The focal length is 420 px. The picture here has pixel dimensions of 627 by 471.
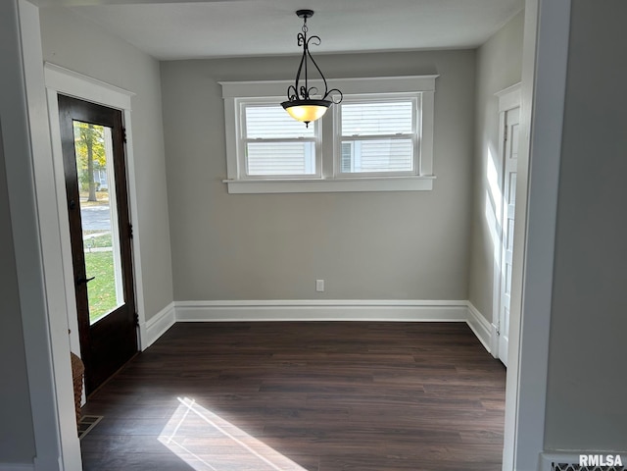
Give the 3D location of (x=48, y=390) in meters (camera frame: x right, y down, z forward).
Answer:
(-1.27, 0.74, 2.00)

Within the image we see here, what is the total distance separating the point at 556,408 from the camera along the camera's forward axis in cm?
189

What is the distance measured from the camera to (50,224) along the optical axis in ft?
6.46

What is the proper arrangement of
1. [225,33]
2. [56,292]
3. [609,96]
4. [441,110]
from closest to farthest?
[609,96] < [56,292] < [225,33] < [441,110]

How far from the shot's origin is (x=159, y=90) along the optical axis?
13.7 ft

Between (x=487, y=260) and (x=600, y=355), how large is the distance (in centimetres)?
198

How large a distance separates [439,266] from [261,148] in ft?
7.25

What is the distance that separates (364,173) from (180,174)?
1.91 meters

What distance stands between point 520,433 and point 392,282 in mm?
2504

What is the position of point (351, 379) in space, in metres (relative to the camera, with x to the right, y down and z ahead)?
(0.29, 1.11, 3.22)

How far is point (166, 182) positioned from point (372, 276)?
2372mm

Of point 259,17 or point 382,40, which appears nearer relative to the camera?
point 259,17

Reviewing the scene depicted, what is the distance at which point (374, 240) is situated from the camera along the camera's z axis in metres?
4.33

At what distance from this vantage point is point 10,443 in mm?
2059

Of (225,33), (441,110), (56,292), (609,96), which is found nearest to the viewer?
(609,96)

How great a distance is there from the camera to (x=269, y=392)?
306 centimetres

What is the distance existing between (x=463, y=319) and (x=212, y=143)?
3.19 meters

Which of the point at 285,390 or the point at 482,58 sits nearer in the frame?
the point at 285,390

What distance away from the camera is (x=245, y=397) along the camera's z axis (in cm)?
299

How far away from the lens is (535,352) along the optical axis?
185cm

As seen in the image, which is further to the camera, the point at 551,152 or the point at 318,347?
the point at 318,347

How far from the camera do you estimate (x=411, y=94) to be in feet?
13.5

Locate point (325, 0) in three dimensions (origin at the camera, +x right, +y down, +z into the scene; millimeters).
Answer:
(81, -1558, 2762)
